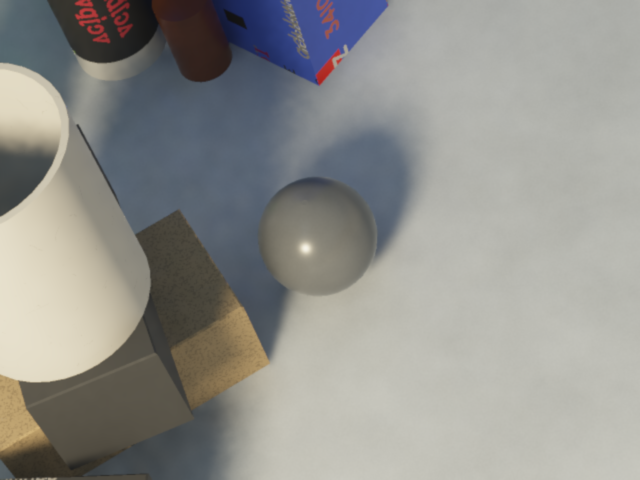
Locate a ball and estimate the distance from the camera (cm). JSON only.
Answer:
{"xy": [317, 236], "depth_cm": 81.9}

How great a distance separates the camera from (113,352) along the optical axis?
735 millimetres

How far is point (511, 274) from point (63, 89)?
0.28 meters

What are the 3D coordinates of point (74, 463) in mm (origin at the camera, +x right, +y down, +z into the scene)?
(-106, 96, 772)

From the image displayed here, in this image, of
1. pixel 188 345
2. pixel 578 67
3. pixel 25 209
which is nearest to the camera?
pixel 25 209

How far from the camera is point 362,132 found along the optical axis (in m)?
0.91

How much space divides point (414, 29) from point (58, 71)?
0.20 m

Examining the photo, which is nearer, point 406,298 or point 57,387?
point 57,387

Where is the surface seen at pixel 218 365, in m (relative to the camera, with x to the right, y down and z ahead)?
(-0.047, 0.058, 0.827)

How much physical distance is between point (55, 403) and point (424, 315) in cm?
19.6

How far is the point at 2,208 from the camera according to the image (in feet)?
2.50

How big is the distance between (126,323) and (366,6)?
0.28m

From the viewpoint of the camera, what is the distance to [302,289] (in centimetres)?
83.6

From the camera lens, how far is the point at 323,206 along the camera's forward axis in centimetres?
82.3

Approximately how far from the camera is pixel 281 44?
92.5 cm

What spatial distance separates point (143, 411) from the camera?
2.491 feet

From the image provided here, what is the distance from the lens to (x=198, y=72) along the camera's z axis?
3.108 feet

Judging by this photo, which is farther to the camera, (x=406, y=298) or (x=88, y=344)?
(x=406, y=298)
